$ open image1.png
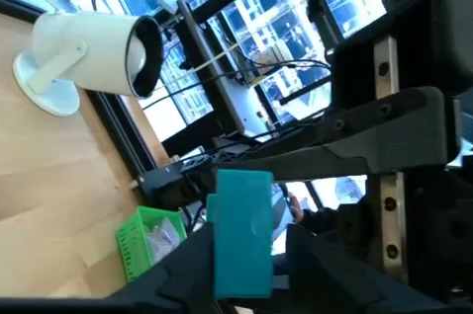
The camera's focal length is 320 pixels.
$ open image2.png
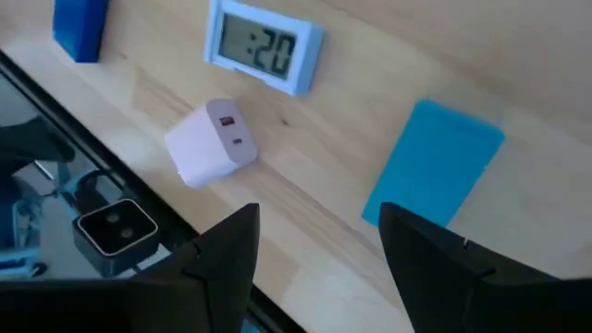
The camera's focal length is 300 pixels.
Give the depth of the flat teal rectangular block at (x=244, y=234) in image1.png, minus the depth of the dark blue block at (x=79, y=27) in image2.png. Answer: -13.0 cm
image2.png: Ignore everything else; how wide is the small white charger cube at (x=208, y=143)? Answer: approximately 5.0 cm
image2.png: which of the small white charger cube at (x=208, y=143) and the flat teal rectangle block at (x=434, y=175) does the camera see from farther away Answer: the small white charger cube
